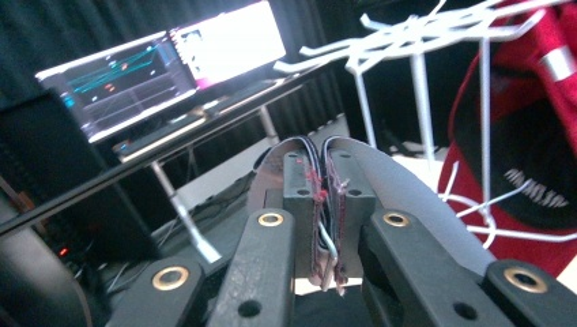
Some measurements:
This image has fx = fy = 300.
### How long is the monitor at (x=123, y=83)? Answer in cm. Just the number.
57

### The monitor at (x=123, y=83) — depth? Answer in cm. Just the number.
144

